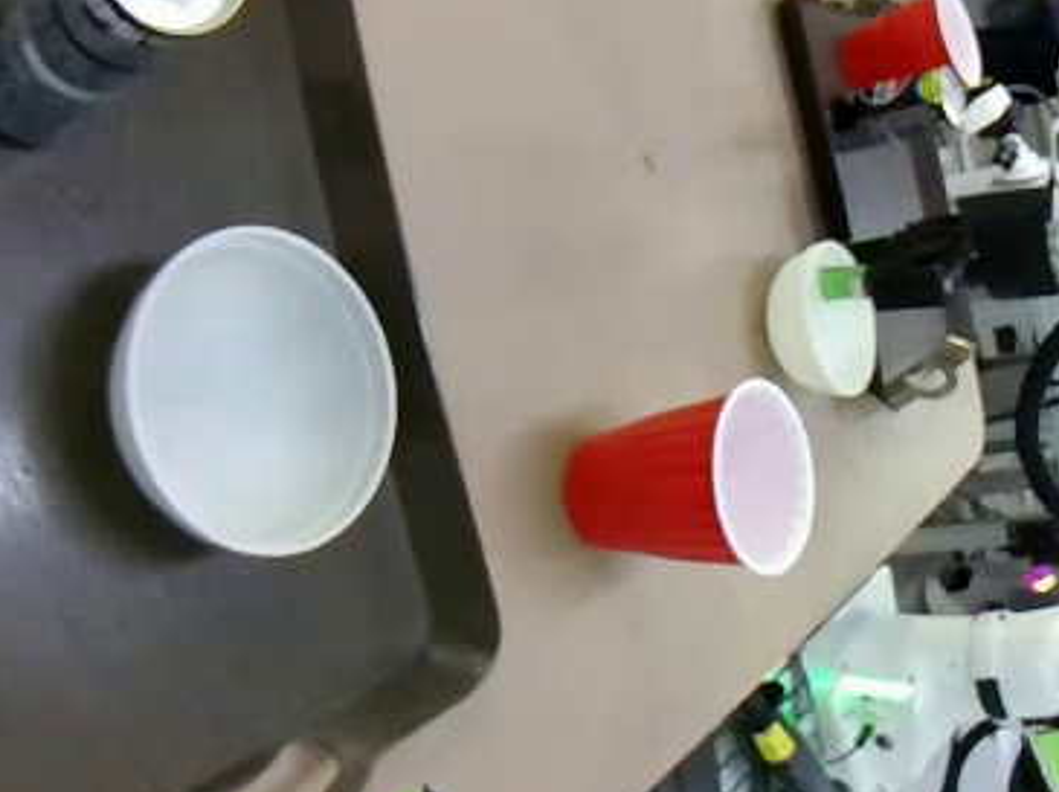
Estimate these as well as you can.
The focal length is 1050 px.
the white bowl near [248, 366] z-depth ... 37 centimeters
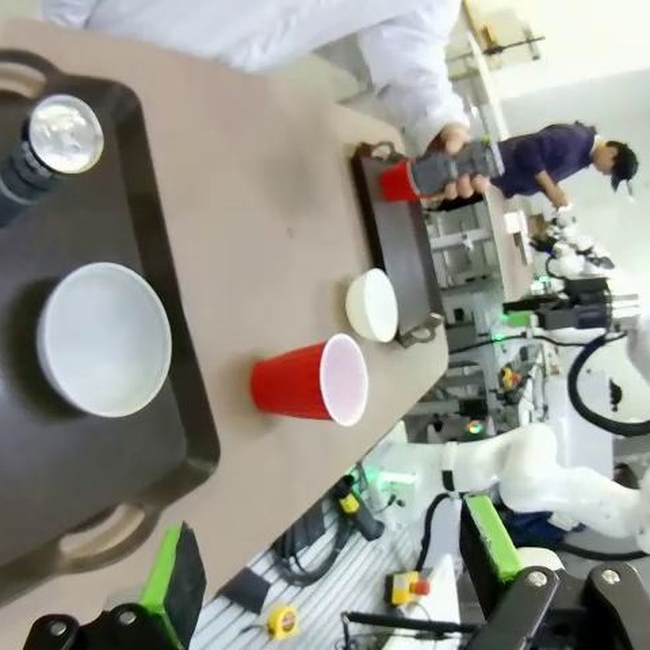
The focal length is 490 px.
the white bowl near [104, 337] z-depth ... 37 centimeters
